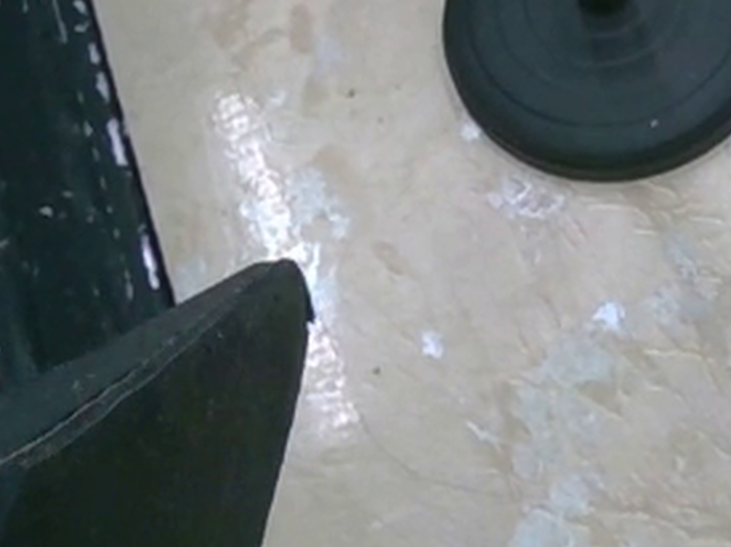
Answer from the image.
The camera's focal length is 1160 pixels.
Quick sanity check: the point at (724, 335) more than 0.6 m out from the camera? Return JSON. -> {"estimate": false}
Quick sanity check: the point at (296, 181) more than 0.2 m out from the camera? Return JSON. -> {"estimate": true}
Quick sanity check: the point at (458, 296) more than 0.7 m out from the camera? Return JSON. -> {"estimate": false}
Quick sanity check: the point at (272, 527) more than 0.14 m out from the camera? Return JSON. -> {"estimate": true}
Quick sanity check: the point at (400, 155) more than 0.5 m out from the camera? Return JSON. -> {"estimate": false}
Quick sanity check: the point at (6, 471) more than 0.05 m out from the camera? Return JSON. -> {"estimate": true}
